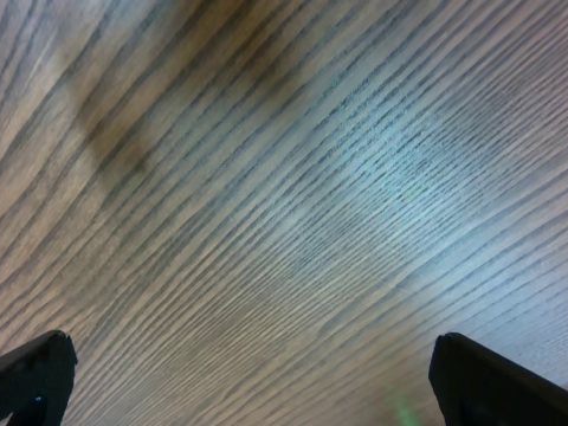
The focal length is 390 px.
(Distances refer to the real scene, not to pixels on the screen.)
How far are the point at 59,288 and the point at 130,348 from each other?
0.053 metres

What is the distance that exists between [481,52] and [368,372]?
18.3 cm

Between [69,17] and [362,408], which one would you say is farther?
[362,408]

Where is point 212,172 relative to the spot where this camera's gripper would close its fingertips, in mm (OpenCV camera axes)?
(-19, -50, 47)

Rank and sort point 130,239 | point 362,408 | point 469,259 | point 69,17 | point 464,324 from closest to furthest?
point 69,17 < point 130,239 < point 469,259 < point 464,324 < point 362,408

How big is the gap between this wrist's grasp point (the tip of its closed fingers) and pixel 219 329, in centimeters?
10.9

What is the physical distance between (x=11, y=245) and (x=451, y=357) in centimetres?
16.4

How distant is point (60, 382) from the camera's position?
0.085 metres

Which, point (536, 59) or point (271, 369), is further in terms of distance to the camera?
point (271, 369)

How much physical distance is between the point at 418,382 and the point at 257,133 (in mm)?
200

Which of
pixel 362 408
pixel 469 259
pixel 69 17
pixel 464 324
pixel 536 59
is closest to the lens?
pixel 69 17

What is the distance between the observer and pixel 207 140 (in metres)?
0.134

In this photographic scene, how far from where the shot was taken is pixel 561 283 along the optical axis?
0.666 ft

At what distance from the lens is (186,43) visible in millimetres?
114

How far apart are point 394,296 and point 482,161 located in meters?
0.078

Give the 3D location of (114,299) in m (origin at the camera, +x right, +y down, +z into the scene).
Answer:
(-0.081, 0.041, 0.176)

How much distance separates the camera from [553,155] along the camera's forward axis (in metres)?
0.155

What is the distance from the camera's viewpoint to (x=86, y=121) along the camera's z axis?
0.124 m

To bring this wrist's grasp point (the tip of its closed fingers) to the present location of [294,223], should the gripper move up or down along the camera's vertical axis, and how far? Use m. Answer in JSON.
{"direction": "up", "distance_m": 0.030}

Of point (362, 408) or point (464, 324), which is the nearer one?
point (464, 324)

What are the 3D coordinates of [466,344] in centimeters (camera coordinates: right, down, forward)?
(3.9, 2.8, 8.6)

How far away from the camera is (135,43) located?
11.2cm

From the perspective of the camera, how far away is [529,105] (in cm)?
14.1

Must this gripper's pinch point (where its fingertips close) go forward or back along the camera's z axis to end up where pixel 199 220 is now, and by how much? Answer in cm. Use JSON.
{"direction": "forward", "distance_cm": 5.9}

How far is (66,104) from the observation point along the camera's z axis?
120 mm

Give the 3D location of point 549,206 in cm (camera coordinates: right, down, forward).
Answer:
(11.2, -0.3, 17.1)

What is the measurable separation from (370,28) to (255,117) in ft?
0.148
